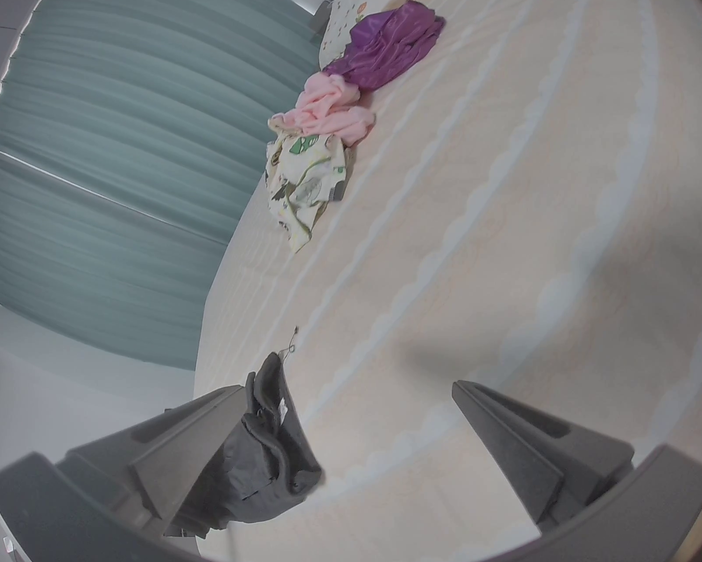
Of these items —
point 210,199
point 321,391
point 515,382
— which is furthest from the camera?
point 210,199

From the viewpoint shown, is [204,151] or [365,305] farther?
[204,151]

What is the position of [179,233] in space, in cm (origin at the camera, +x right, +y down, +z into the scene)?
(-126.0, -34.6, 139.2)

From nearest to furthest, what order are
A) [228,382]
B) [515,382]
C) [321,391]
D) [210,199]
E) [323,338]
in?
[515,382]
[321,391]
[323,338]
[228,382]
[210,199]

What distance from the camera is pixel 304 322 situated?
0.26m

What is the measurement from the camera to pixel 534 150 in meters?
0.11

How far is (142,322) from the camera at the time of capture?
1.59m

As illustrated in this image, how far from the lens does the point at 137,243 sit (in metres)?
1.28

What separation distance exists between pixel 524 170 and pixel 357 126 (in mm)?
241

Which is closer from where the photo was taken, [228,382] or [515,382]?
[515,382]

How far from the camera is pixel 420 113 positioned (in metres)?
0.21

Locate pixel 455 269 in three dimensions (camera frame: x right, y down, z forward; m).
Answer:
(0.066, -0.007, 0.137)

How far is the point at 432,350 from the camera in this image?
13.2 centimetres

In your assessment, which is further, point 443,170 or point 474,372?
point 443,170

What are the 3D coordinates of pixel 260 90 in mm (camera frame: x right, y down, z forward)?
(-567, -1209, 1110)

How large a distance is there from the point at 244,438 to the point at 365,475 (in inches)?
8.22

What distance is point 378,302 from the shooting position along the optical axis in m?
0.18

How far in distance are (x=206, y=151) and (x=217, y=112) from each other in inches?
10.32

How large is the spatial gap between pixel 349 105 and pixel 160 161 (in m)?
1.53

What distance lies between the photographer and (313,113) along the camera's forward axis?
29.5 centimetres

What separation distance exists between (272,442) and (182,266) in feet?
6.06

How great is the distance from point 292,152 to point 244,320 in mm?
349

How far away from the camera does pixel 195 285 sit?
5.459ft
